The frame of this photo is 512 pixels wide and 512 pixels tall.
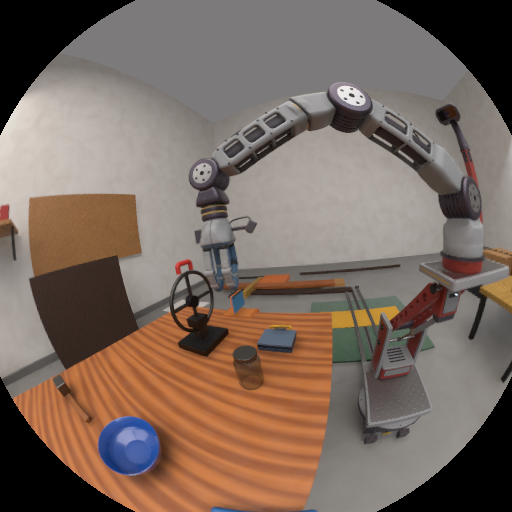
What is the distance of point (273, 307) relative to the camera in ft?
8.62

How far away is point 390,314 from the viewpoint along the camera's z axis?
1574mm

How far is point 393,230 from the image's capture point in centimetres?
387.8

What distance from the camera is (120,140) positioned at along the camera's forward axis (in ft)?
7.04

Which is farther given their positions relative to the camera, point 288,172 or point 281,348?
point 288,172

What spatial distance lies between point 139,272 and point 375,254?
6052 mm

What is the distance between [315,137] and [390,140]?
543.6 centimetres

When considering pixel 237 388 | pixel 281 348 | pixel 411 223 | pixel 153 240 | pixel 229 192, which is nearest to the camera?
pixel 237 388

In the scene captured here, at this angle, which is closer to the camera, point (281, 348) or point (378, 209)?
point (281, 348)

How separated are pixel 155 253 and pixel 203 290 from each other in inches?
58.59

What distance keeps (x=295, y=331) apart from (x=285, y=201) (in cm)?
484.8

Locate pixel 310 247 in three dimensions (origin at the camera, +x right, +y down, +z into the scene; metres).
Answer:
(1.646, -0.257, 4.964)

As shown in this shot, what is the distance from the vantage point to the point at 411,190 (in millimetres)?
3370

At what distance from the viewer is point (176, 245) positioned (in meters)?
3.81

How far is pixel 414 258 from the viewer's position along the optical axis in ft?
11.22

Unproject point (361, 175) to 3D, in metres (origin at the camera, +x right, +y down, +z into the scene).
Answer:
(3.101, -2.366, 3.952)

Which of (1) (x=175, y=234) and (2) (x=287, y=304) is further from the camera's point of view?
(1) (x=175, y=234)

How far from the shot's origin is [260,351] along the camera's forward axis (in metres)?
0.57

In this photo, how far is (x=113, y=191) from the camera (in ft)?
7.35

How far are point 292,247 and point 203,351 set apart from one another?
4843 mm

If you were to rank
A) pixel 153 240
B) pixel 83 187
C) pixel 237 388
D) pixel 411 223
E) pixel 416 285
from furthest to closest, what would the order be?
pixel 411 223 → pixel 153 240 → pixel 416 285 → pixel 83 187 → pixel 237 388

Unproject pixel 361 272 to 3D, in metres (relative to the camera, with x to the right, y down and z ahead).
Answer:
(2.459, 0.385, 3.437)

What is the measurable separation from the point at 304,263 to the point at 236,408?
16.561 feet
